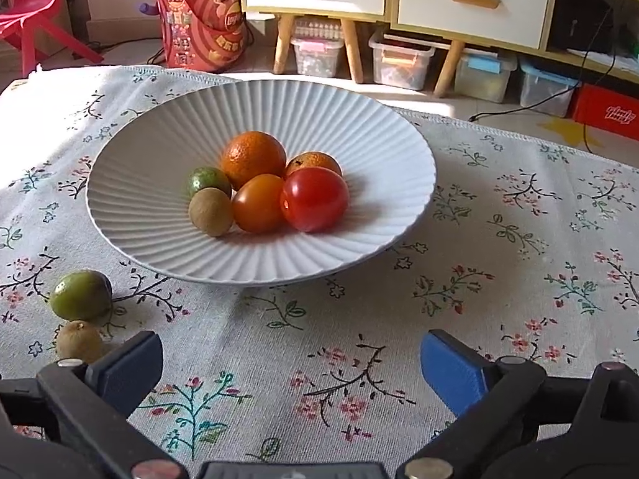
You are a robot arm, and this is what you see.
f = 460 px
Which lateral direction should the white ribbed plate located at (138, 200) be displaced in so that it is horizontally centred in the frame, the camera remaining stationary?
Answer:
Right
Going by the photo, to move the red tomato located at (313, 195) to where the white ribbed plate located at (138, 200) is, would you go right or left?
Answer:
Left
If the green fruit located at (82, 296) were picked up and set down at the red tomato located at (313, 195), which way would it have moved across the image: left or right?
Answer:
Right
